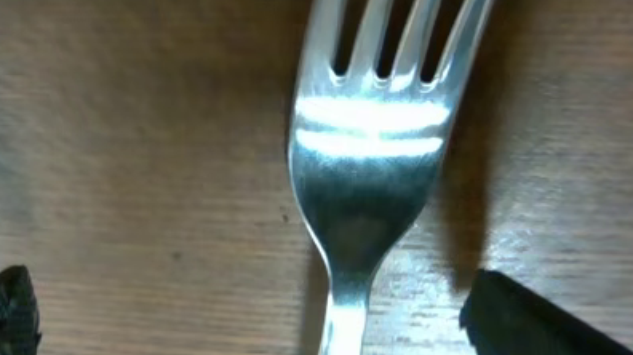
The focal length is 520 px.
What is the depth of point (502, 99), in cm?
8.4
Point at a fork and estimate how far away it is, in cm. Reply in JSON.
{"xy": [373, 120], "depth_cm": 8.3}
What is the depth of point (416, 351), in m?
0.107
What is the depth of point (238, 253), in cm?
10.2
